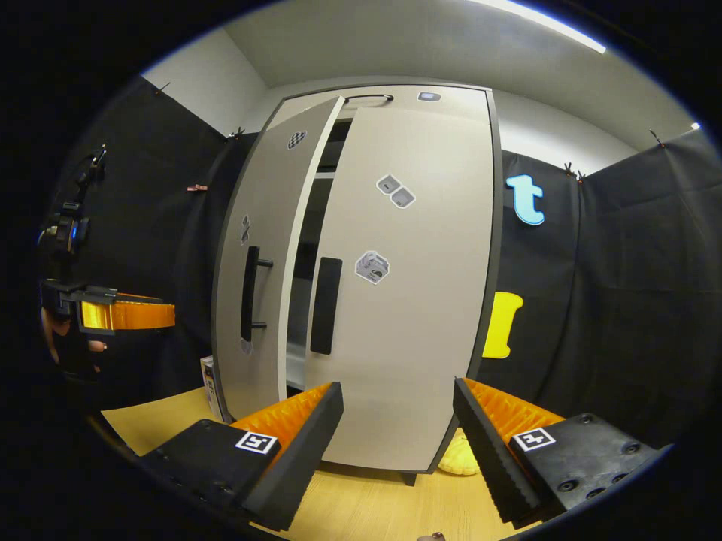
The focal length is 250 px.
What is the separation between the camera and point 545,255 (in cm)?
82.1

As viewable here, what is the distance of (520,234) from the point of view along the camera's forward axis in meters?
0.859

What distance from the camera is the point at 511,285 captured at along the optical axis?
2.790 feet

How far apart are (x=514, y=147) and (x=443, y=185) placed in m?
1.083

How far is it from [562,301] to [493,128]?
916 millimetres

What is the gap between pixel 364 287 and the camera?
0.351 meters

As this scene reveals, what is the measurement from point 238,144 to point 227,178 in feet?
0.854

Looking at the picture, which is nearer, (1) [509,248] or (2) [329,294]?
(2) [329,294]

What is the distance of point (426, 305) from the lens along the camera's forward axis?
0.335 m

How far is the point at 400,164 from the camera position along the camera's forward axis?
0.355 m

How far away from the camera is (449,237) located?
0.334 metres

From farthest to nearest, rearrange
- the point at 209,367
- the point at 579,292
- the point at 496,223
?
1. the point at 579,292
2. the point at 209,367
3. the point at 496,223

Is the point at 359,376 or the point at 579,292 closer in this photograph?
the point at 359,376

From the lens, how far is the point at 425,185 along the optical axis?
1.130 ft

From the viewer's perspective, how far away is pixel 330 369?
14.02 inches

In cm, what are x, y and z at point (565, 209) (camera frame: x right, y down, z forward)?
(96.2, -35.0, 80.4)

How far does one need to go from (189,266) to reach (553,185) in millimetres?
1792

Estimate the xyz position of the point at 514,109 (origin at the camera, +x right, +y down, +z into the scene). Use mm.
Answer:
(919, -1199, 958)

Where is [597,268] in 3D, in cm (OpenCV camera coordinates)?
(103.9, -2.0, 68.0)

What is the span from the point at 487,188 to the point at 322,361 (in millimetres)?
415

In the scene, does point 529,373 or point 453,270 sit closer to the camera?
point 453,270

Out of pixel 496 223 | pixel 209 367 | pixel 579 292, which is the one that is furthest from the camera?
pixel 579 292

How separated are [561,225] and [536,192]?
214 mm
